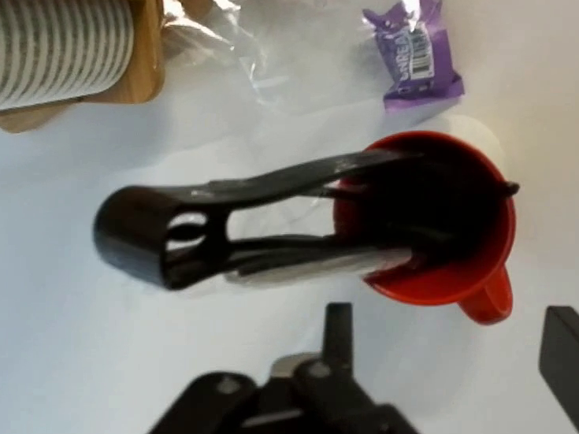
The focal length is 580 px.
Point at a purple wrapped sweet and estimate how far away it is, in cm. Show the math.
Position in the image: (417, 58)
Opposite edges: (380, 56), (449, 39)
Apparent size = sqrt((449 - 380)**2 + (56 - 39)**2) = 71 px
Actual size ~ 4.0 cm
Distance = focal length * actual size / apparent size = 580 * 4.0 / 71 = 32.7 cm
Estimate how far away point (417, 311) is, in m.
0.416
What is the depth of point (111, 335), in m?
0.514
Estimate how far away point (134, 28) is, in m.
0.355
